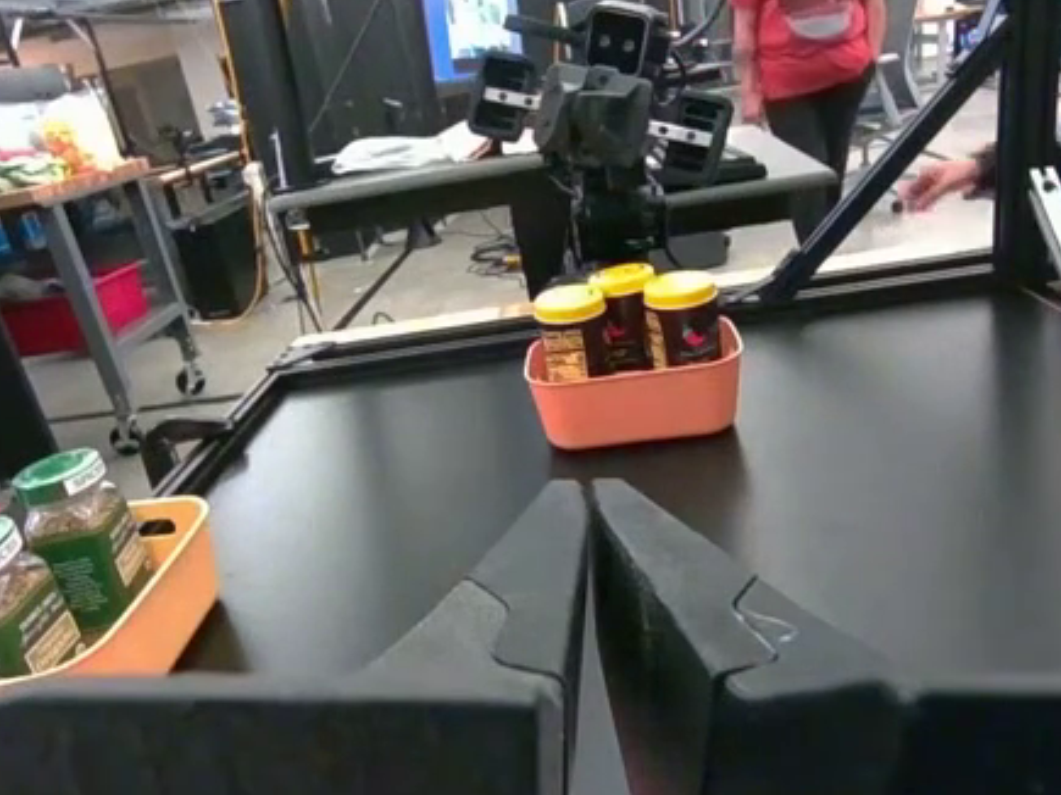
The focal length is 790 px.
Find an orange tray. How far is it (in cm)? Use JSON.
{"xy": [667, 403], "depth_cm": 54.8}
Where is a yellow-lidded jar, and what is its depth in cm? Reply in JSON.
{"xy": [569, 306], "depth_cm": 53.9}
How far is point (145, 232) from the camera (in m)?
3.435
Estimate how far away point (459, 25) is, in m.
1.105
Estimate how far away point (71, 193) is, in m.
2.722
